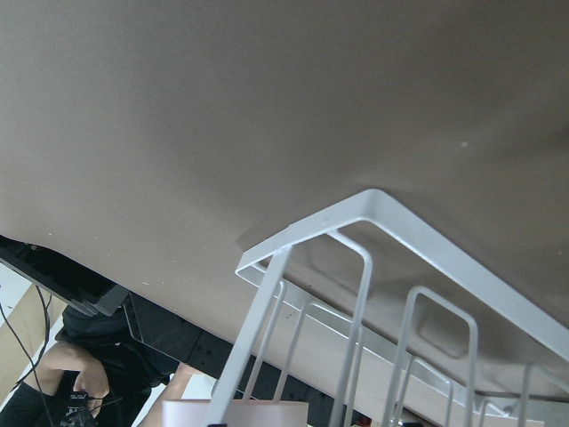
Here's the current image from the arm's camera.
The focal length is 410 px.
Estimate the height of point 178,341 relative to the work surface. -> approx. 23mm
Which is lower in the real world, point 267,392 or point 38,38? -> point 38,38
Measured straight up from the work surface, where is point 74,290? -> approx. 20mm
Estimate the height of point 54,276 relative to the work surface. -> approx. 17mm
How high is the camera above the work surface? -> approx. 94mm
